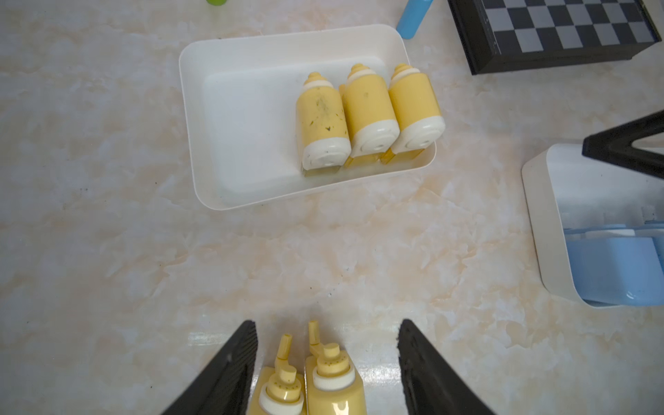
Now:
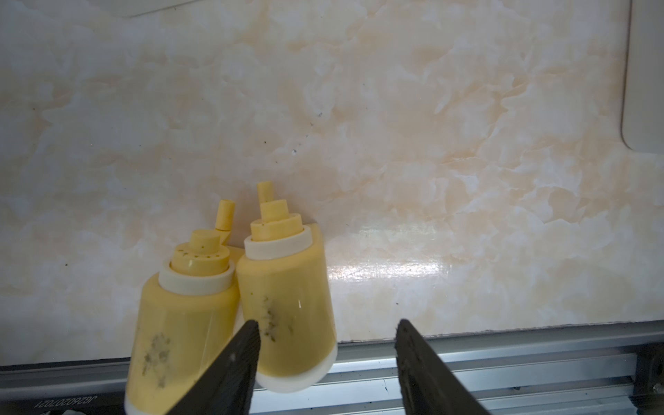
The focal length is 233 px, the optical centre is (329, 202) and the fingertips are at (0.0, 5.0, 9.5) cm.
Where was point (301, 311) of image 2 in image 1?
out of view
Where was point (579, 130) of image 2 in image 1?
[515, 279]
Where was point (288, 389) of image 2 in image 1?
out of view
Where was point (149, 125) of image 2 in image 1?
[234, 276]
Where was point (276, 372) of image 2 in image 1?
out of view
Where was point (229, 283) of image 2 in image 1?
[302, 406]
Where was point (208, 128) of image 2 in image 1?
[274, 278]
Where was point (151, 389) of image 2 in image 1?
out of view
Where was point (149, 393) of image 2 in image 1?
out of view
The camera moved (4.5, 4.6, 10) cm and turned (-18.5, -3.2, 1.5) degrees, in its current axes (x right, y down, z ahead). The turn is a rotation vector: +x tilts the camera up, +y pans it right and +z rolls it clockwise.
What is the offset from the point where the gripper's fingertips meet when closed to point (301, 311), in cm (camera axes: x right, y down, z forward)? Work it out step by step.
In image 1: out of view, so can't triangulate
Depth by eye ≈ 10.9 cm
Right of the camera ≈ -1.3 cm
Down from the camera ≈ 4.8 cm
From the fingertips = (right, down, depth) - fingertips = (-1.3, 4.8, 10.9) - (0.0, 5.0, 9.5) = (-1.3, -0.2, 1.4) cm
Between the fingers? maybe
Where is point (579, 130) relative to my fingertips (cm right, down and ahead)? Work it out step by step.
In image 1: (515, 279)
Lens distortion: small, but non-square pixels can throw off triangulation
Depth by eye ≈ 19.4 cm
Right of the camera ≈ 20.9 cm
Down from the camera ≈ -5.6 cm
From the fingertips = (right, down, depth) - fingertips = (20.9, -5.6, 19.4) - (0.0, 5.0, 9.5) = (20.9, -10.6, 9.9) cm
Between the fingers? no
